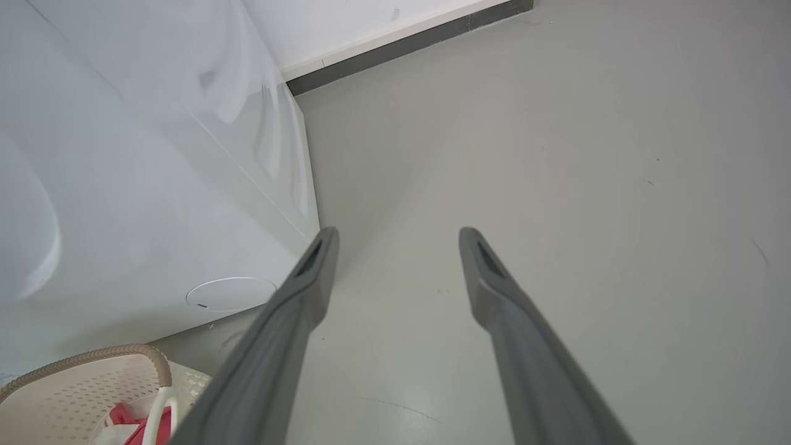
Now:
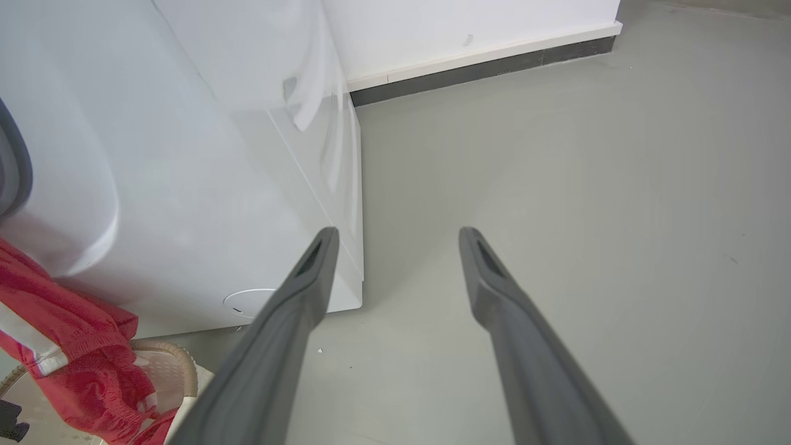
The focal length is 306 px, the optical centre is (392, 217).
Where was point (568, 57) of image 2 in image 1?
[493, 19]
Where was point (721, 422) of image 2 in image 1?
[650, 326]
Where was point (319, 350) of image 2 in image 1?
hidden
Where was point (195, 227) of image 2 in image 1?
[137, 229]
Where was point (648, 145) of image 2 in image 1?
[571, 94]
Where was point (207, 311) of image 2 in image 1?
[173, 313]
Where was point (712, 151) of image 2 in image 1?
[628, 91]
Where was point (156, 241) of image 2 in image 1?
[102, 249]
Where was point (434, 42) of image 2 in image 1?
[362, 20]
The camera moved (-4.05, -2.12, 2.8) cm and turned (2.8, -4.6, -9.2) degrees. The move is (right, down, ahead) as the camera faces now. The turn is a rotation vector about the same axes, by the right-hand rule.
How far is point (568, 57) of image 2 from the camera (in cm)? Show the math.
In image 1: (493, 19)
Lens distortion: small
Corrected for the turn = (493, 19) rotated by (-2.8, 4.6, 9.2) degrees = (547, 54)
Shift in x = 547 − 568 = -21 px
Pixels from centre = 547 − 392 = 155 px
Depth = (focal length × move right − pixels from centre × move ahead) ÷ shift = (306 × (-4.05) − 155 × 2.8) ÷ (-21) = (-1239.3 − 434) ÷ (-21) = -1673.3 ÷ (-21) = 79.7 cm
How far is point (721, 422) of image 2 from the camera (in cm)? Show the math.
In image 1: (650, 326)
Lens distortion: too large to triangulate
Depth by eye ≈ 31.8 cm
